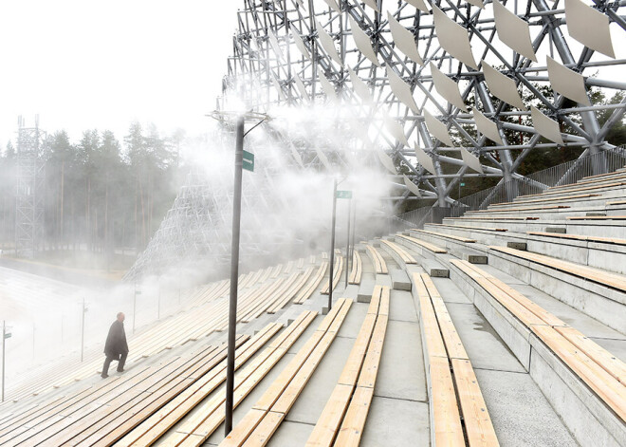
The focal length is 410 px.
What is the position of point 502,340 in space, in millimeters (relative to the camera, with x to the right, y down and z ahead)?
(1855, 1144, 3980)

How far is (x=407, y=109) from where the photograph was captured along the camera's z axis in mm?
22312

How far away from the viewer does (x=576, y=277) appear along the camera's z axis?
3.85 m

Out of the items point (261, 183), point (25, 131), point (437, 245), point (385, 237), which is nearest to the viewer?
point (437, 245)

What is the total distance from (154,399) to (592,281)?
5.17 meters

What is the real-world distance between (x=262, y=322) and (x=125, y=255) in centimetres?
3932

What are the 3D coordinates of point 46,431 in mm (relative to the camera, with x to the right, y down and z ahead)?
(-3576, 2782, 5438)

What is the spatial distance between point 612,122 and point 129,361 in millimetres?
18142

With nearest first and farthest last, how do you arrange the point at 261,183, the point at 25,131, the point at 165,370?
the point at 165,370 → the point at 261,183 → the point at 25,131

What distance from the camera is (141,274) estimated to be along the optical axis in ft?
88.9

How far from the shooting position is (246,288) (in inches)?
620

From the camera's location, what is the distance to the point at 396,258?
12422mm

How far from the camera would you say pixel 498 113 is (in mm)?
19109

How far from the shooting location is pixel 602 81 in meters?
14.6

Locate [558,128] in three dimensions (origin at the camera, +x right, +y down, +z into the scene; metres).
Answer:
(9.74, -3.77, 16.12)

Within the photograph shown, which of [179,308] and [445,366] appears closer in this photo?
[445,366]

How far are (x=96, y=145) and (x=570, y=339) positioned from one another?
58.9 m

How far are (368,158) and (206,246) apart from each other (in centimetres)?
1140

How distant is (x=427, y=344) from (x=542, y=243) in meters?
3.35

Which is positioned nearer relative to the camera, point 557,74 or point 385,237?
point 557,74

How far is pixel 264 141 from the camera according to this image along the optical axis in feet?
94.8

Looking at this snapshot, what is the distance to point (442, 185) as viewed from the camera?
23.0 metres

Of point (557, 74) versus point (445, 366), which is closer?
point (445, 366)
